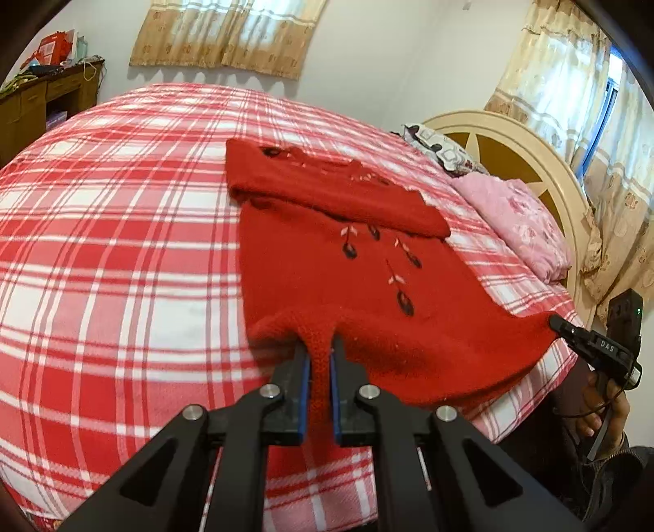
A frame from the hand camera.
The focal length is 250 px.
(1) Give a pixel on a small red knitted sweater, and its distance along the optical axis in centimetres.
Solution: (327, 262), 26.0 cm
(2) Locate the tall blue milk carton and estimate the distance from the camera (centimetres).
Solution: This image doesn't seem to have a tall blue milk carton in it.
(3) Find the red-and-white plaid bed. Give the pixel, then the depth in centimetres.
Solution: (122, 245), 18.1 cm
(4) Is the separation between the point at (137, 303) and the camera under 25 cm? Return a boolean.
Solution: true
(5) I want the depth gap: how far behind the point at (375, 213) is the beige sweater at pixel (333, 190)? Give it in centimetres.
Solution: The camera can't see the beige sweater from here.
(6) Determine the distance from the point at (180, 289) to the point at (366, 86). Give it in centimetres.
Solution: 247.6 cm
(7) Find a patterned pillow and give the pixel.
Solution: (442, 151)
